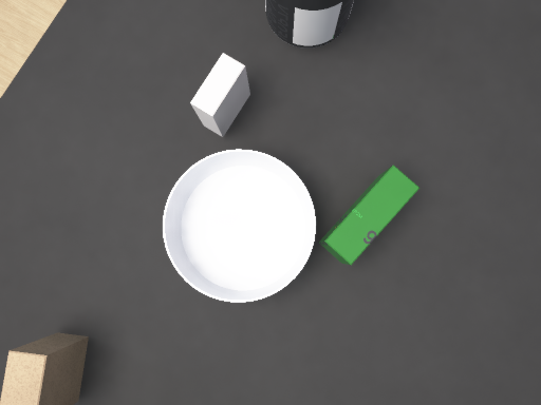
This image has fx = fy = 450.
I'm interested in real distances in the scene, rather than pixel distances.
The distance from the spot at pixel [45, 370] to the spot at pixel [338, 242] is 197 mm.
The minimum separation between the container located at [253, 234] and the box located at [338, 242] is 6 mm.
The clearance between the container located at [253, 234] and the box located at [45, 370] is 89 mm.
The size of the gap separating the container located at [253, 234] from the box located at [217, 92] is 21 mm.
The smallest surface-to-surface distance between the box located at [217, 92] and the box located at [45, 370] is 179 mm.
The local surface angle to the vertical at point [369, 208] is 90 deg.
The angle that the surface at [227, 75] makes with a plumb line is 90 deg.
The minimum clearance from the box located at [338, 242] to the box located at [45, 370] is 184 mm.
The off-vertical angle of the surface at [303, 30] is 0 deg.
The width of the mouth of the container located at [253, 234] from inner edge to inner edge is 99 mm.
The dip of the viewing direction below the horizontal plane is 84 deg.
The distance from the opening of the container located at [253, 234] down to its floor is 35 mm.
